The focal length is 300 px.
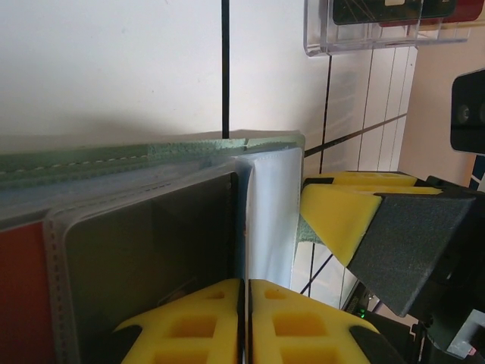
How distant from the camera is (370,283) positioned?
0.434 ft

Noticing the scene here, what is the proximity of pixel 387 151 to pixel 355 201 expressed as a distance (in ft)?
0.999

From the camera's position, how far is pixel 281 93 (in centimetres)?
13.4

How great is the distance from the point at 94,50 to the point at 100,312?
57 mm

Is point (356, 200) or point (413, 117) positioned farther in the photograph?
point (413, 117)

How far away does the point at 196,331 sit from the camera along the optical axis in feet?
0.231

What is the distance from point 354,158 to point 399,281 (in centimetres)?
15.0

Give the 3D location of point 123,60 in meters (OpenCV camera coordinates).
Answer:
(-0.027, -0.029, 0.069)

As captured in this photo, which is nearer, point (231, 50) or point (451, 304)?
point (231, 50)

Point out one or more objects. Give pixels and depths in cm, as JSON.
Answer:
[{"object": "dark grey credit card", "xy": [153, 258], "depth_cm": 7.7}, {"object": "red credit card", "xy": [23, 296], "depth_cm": 5.3}, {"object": "white sleeve", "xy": [269, 213], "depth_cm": 12.1}]

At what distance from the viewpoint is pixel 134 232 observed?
7.2 centimetres

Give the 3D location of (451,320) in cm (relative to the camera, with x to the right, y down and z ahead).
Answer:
(9.1, 5.9, 12.8)

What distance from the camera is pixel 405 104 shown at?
1.508 ft

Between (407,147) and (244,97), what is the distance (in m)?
0.541

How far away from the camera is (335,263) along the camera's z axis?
273 millimetres

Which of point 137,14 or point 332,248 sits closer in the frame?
point 137,14

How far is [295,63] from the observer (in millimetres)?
140

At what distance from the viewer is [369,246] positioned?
13.0 cm
